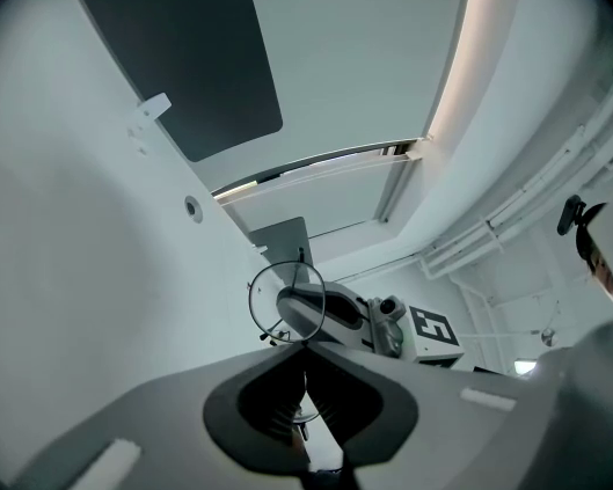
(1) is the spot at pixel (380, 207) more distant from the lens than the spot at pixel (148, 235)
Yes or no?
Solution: Yes.
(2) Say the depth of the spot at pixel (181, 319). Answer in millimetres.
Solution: 222 millimeters.
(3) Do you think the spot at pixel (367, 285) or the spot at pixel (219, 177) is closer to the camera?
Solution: The spot at pixel (219, 177).
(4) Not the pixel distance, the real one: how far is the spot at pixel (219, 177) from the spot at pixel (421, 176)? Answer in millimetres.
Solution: 1008 millimeters.
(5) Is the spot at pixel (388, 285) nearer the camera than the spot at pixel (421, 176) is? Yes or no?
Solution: No.
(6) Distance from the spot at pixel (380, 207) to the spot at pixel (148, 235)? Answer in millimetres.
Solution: 1273 millimeters.
